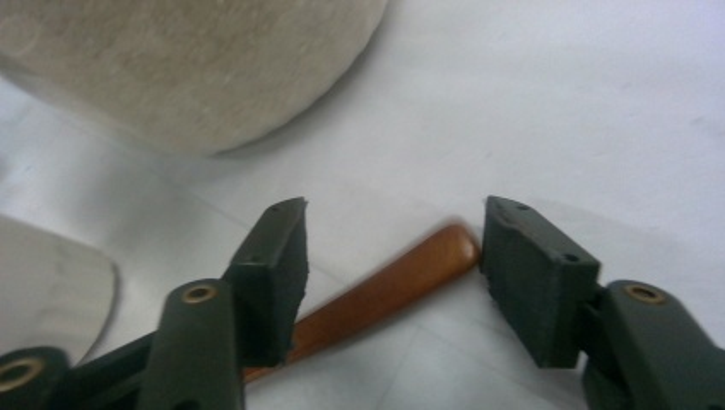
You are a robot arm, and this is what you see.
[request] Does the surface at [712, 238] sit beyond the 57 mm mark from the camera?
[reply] Yep
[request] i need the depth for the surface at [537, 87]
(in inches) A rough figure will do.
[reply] 5 in
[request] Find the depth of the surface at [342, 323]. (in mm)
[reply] 114 mm
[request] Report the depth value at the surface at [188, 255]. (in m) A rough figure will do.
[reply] 0.16 m
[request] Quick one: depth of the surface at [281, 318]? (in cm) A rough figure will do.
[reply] 7 cm
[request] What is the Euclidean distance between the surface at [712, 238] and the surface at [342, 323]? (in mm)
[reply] 100 mm
